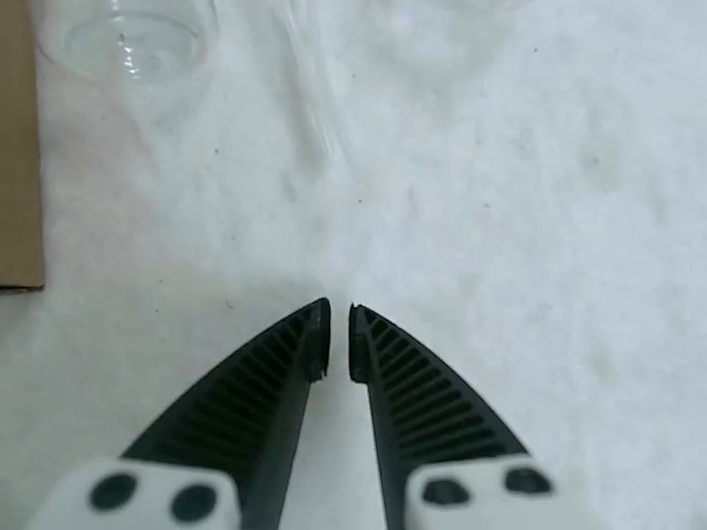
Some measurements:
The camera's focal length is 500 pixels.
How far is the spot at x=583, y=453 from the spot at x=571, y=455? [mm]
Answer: Approximately 5 mm.
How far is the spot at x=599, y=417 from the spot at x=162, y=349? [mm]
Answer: Approximately 170 mm.
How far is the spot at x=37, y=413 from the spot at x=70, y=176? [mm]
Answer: Approximately 80 mm.
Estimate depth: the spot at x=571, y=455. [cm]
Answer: Approximately 19.8 cm.
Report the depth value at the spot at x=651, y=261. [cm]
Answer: Approximately 21.4 cm.
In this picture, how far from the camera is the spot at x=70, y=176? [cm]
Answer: Approximately 17.6 cm.
